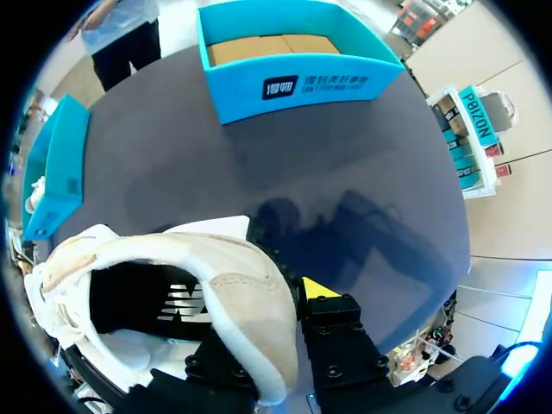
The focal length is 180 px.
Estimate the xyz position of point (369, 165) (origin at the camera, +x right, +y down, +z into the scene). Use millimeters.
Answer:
(168, -96, 338)

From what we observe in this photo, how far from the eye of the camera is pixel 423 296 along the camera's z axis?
350 millimetres

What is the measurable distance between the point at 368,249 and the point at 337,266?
2.90 inches

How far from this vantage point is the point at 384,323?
32.4cm

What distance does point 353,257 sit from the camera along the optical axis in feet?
1.047

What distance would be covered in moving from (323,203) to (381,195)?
13.5cm

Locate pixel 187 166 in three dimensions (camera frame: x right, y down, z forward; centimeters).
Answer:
(-17.7, -7.9, 27.8)

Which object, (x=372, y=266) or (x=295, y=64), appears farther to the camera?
(x=372, y=266)

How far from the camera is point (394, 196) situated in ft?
1.134

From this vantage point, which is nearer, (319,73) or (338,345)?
(338,345)

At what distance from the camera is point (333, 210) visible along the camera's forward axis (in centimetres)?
31.7

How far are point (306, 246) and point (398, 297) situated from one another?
0.271 m

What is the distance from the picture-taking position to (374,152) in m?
0.344

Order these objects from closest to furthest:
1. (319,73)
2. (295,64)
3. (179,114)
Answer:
1. (295,64)
2. (319,73)
3. (179,114)

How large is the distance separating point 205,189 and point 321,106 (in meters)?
0.281

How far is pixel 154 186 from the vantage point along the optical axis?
264mm

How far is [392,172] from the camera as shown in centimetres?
34.9

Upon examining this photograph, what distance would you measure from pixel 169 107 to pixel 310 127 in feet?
0.994

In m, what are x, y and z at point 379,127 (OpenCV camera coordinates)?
(0.213, -0.198, 0.353)

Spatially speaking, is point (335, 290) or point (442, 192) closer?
point (335, 290)

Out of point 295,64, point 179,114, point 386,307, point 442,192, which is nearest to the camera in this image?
point 295,64

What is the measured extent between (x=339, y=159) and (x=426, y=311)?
497 mm

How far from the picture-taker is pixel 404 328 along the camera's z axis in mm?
336
